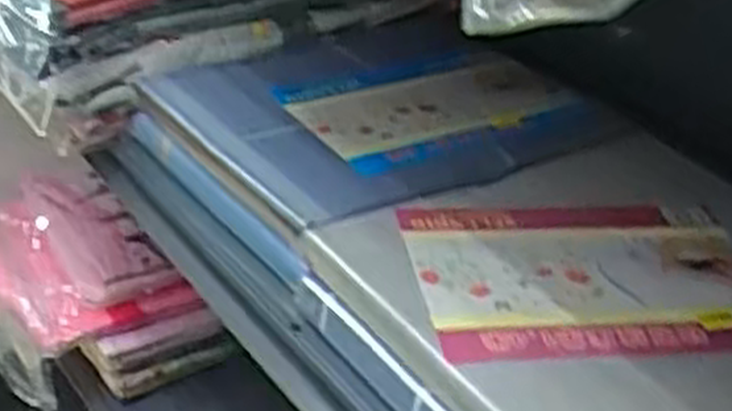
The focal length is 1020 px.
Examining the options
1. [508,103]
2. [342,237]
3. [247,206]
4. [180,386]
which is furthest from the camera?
[180,386]

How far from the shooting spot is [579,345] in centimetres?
52.3

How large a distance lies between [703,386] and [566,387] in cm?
7.4

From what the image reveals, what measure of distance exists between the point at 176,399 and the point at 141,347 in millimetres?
67

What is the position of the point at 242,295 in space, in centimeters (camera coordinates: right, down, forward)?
(-8.0, 5.9, 65.9)

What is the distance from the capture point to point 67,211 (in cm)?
111.3

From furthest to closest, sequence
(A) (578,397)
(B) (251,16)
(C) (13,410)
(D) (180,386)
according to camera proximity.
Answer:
(C) (13,410) → (D) (180,386) → (B) (251,16) → (A) (578,397)

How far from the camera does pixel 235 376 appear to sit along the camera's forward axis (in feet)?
3.31

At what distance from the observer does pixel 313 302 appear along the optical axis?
0.60 metres

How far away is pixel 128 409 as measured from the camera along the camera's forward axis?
1.06 m

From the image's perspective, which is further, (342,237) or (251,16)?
(251,16)

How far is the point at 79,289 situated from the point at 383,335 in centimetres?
57.3

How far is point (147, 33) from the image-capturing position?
78.4cm

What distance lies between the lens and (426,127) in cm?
72.9

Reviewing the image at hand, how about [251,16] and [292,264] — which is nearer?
[292,264]

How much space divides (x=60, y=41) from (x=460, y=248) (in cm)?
35.0

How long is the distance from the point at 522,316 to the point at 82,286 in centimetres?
61.6

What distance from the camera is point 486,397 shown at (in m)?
0.48

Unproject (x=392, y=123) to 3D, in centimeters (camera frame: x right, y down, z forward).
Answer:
(1.9, -5.8, 72.5)

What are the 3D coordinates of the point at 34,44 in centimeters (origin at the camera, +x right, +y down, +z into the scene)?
(-24.0, -11.7, 75.1)

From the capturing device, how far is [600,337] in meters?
0.53

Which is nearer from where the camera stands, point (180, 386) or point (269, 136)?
point (269, 136)

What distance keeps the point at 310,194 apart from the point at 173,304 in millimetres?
453
